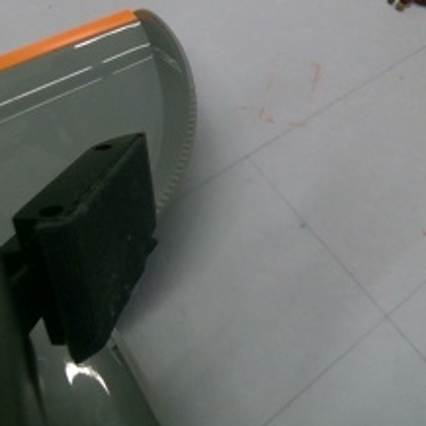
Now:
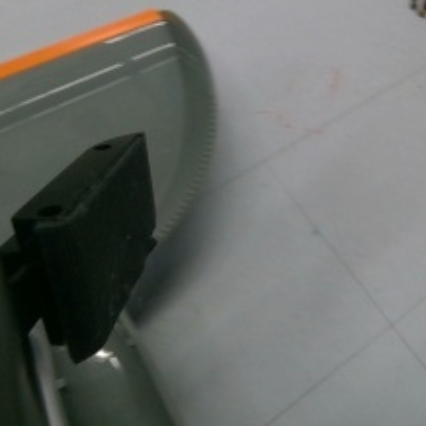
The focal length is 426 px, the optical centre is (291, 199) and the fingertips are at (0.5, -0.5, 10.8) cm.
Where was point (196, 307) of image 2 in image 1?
[182, 308]
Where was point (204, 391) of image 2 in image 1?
[194, 395]
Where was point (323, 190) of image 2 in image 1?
[309, 183]
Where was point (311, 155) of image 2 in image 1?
[295, 148]
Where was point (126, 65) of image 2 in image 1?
[98, 67]
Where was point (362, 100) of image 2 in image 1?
[344, 93]
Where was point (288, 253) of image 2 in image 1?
[276, 248]
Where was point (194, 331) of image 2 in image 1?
[180, 332]
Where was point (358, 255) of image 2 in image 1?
[348, 247]
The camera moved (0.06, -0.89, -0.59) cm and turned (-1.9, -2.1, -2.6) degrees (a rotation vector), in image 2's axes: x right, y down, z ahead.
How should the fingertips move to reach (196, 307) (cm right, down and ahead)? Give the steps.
In image 1: (182, 308)
Lens distortion: small
With the camera's turn undone = (182, 308) rotated by (1.9, 2.1, 2.6) degrees = (195, 288)
Shift in y = 288 - 307 = -19 px
Pixels from centre = 288 - 199 = 89 px
Depth = (focal length * move down - pixels from centre * move ahead) / shift = (426 * (-0.89) - 89 * (-0.59)) / (-19) = (-379.14 - (-52.51)) / (-19) = -326.63 / (-19) = 17.2 cm
Right of the camera = (x - centre x) * depth / focal length = (196 - 291) * 17.2 / 426 = -3.8 cm
Down from the camera = (y - centre y) * depth / focal length = (307 - 199) * 17.2 / 426 = 4.4 cm
From the fingertips = (right, down, depth) - fingertips = (-3.8, 4.4, 17.2) - (0.5, -0.5, 10.8) = (-4.3, 4.9, 6.4) cm
Is that point where the fingertips would close? no
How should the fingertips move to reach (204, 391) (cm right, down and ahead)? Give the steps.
In image 1: (194, 395)
Lens distortion: small
With the camera's turn undone = (194, 395) rotated by (1.9, 2.1, 2.6) degrees = (203, 373)
Shift in y = 373 - 391 = -18 px
Pixels from centre = 373 - 199 = 174 px
Depth = (focal length * move down - pixels from centre * move ahead) / shift = (426 * (-0.89) - 174 * (-0.59)) / (-18) = (-379.14 - (-102.66)) / (-18) = -276.48 / (-18) = 15.4 cm
Right of the camera = (x - centre x) * depth / focal length = (204 - 291) * 15.4 / 426 = -3.1 cm
Down from the camera = (y - centre y) * depth / focal length = (391 - 199) * 15.4 / 426 = 6.9 cm
From the fingertips = (right, down, depth) - fingertips = (-3.1, 6.9, 15.4) - (0.5, -0.5, 10.8) = (-3.6, 7.4, 4.6) cm
Is that point where the fingertips would close? no
